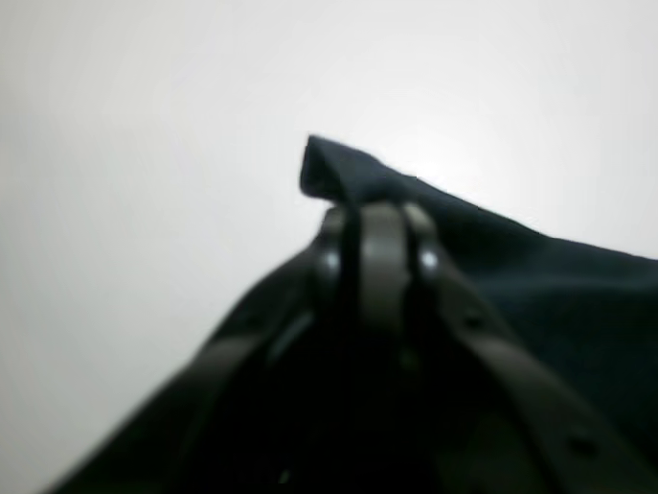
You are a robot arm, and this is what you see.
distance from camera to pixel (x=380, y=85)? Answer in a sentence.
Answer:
The depth at pixel (x=380, y=85) is 9.5 inches.
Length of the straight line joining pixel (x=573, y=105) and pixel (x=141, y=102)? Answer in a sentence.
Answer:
From pixel (x=573, y=105) to pixel (x=141, y=102) it is 7.7 inches.
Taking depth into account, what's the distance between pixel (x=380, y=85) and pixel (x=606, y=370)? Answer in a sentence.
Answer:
The direct distance between pixel (x=380, y=85) and pixel (x=606, y=370) works out to 6.0 inches.
